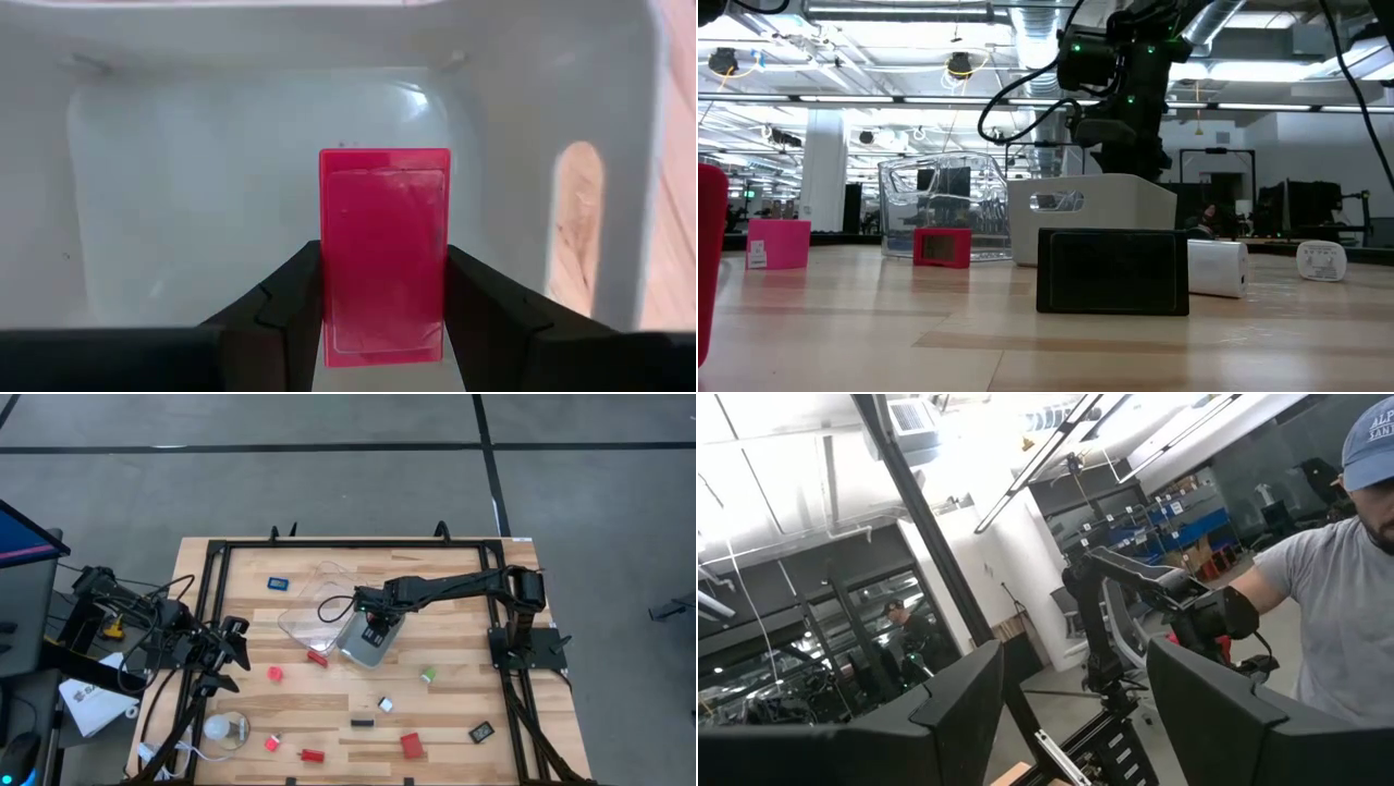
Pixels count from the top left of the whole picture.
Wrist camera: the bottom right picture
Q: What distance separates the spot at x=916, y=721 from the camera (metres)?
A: Somewhere near 0.059 m.
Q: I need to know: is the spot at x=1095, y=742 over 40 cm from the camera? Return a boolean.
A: true
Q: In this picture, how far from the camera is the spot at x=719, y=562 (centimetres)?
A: The camera is 347.4 cm from the spot at x=719, y=562.
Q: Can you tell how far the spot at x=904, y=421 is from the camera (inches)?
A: Approximately 93.8 in.
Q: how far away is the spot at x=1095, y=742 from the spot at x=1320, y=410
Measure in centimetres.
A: I'd say 454.9 cm.
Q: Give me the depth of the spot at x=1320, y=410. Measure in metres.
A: About 3.680 m from the camera.
